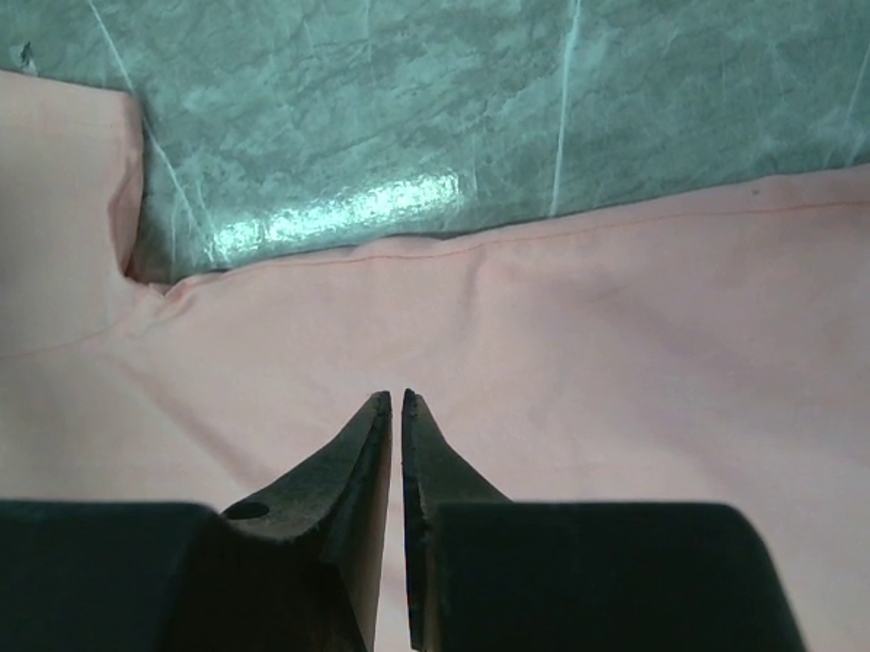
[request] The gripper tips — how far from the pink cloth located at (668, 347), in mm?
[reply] About 131 millimeters straight-line.
